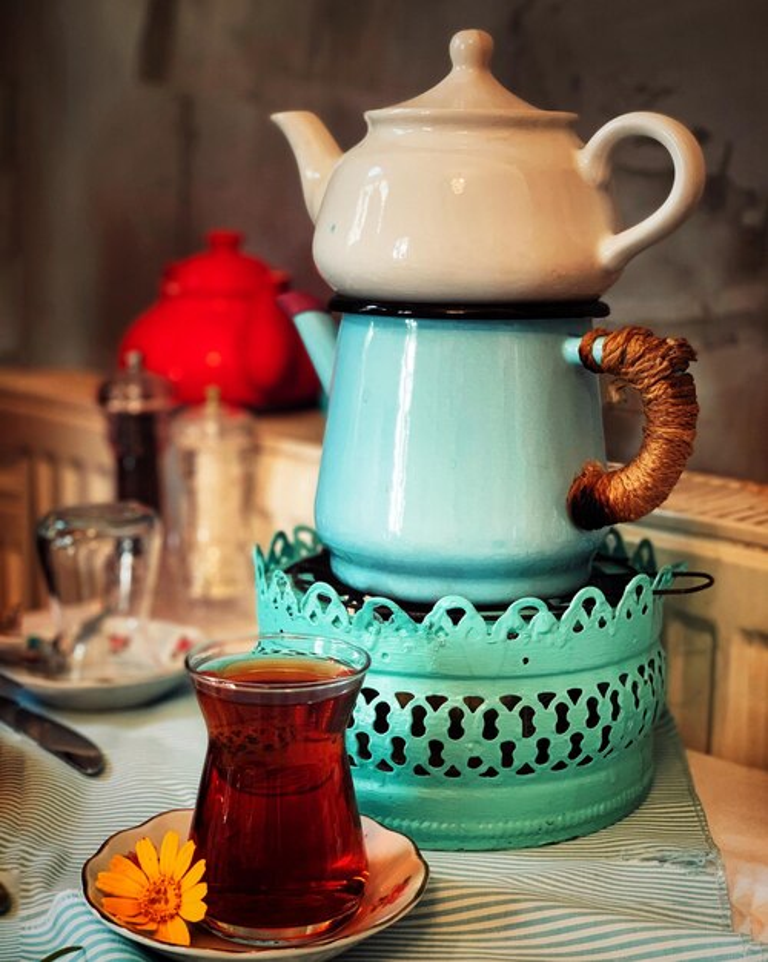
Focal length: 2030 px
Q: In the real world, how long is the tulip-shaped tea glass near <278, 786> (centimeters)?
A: ~11.0cm
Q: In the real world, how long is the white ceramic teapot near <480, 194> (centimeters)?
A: ~15.8cm
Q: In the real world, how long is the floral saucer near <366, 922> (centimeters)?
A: ~12.4cm
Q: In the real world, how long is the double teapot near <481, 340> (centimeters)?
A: ~22.8cm
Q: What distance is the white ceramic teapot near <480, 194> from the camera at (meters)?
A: ~0.797m
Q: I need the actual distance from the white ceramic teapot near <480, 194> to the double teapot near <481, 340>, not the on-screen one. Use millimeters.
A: ~59mm
